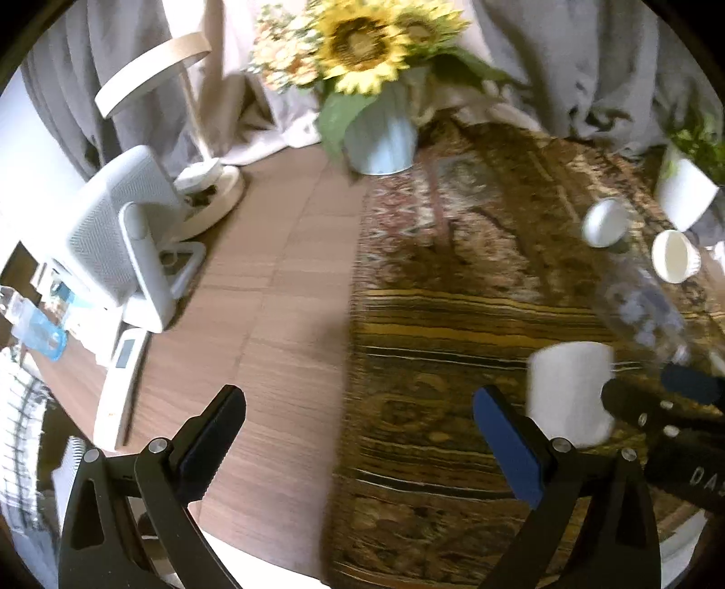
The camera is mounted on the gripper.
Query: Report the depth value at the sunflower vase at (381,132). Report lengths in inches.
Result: 11.9 in from the camera.
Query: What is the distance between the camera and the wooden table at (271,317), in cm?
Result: It's about 26.1 cm away.
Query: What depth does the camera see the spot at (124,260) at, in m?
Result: Around 0.199 m.
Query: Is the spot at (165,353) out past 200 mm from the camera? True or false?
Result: True
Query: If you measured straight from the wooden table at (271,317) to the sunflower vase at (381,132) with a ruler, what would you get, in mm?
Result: Approximately 261 mm.
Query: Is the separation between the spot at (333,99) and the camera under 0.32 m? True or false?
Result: True
